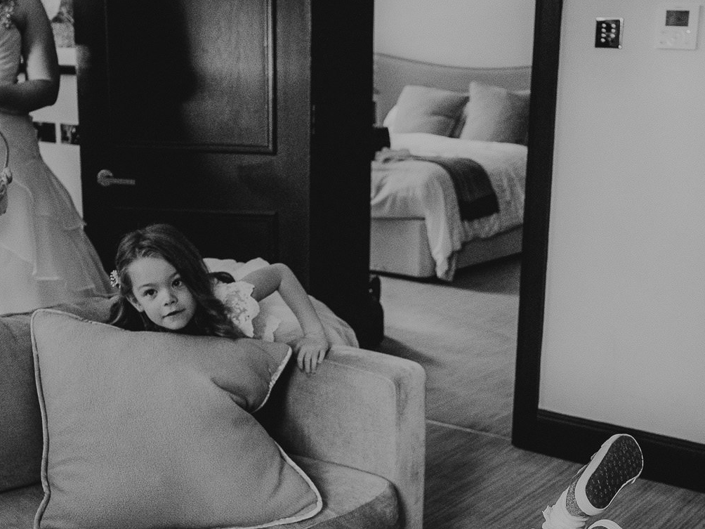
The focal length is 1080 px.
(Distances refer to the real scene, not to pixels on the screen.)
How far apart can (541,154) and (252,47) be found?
1.07 meters

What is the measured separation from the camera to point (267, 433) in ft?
7.26

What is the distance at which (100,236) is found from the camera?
13.2 ft

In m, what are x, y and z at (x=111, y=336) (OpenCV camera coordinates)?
(-0.46, 0.14, 2.08)

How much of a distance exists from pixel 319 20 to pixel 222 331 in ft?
6.06

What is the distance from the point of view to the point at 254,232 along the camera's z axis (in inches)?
154

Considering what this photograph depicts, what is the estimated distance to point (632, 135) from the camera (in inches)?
130

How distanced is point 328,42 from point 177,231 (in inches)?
71.9

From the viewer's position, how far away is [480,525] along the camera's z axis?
2990mm

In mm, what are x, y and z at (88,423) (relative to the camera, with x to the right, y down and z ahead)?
(-488, 295, 1996)

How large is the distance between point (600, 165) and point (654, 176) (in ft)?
0.59

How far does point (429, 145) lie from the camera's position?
23.7 ft

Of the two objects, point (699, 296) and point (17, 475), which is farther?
point (699, 296)

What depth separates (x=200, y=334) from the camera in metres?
2.19

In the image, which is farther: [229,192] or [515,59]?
[515,59]

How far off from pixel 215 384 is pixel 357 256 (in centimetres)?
243

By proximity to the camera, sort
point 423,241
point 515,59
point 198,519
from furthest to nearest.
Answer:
point 515,59 > point 423,241 > point 198,519

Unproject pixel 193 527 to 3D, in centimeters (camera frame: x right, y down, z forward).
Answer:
(-30, 49, 199)

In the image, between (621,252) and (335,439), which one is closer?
(335,439)

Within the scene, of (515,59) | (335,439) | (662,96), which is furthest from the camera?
(515,59)

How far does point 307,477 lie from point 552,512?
0.55 metres

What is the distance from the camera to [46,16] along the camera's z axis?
359 centimetres

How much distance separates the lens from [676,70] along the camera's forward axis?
318cm
